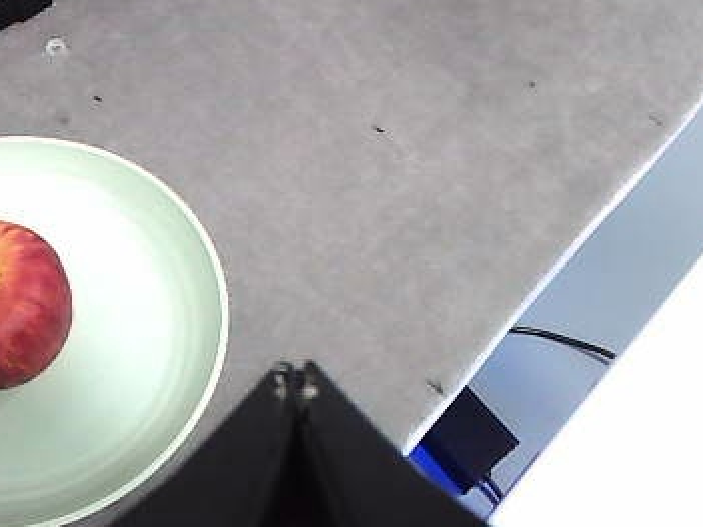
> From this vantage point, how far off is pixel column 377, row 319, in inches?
It's roughly 18.8 inches from the lens.
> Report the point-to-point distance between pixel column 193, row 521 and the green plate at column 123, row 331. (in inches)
Best guess: 14.3 inches.
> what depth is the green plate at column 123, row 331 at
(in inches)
I'd estimate 17.2 inches.
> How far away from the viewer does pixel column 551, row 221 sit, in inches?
It's 20.9 inches away.
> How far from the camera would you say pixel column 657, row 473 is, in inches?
About 18.3 inches from the camera.
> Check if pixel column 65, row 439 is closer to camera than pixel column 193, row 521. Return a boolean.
false
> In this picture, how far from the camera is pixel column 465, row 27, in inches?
About 23.5 inches from the camera.
